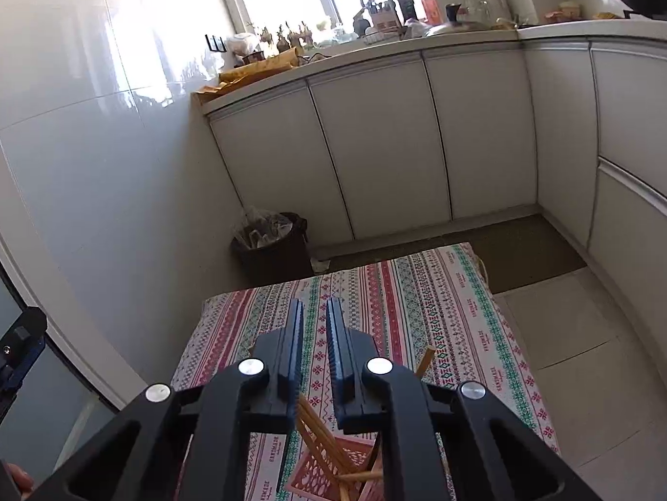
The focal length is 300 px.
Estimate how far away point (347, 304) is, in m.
0.555
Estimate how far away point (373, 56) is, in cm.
84.4
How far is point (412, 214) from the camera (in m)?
1.116
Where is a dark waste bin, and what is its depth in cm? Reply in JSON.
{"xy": [282, 261], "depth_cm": 98.7}
